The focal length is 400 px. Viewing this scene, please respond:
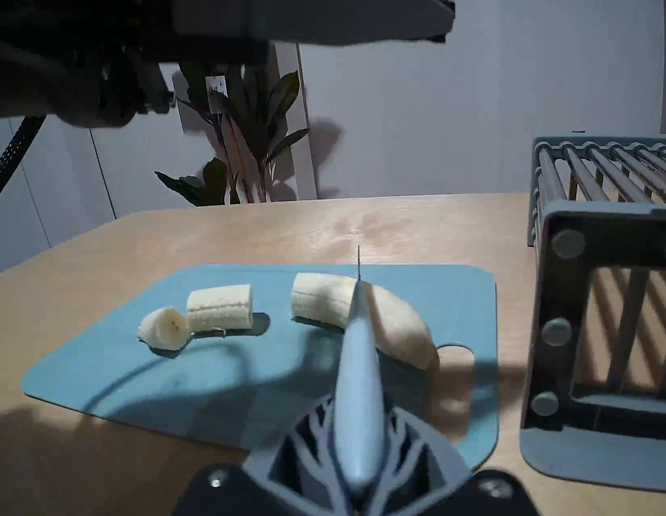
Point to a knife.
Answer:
(358, 357)

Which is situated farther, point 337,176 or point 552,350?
point 337,176

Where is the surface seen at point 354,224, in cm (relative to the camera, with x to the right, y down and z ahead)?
(2.3, -3.9, 44.1)

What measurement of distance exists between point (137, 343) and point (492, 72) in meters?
1.52

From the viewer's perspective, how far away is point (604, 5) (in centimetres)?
104.7

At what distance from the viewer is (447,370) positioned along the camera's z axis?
0.603 ft

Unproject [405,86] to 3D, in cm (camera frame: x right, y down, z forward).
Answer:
(27.4, -66.9, 151.8)

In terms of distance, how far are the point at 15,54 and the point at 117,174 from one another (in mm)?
2393

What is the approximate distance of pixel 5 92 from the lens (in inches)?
3.67

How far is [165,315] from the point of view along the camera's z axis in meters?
0.23

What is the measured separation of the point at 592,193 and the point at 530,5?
4.407 feet

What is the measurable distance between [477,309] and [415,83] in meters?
1.47

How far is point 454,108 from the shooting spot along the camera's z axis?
1478 mm

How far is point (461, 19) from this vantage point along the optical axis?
1.36 meters

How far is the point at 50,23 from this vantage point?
3.40 inches

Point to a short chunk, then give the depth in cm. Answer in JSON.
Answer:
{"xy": [219, 308], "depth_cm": 23.5}

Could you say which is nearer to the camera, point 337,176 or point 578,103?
point 578,103

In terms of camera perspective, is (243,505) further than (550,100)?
No

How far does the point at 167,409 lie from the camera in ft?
0.61

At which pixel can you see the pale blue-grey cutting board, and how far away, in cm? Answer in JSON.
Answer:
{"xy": [237, 396], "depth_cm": 18.9}
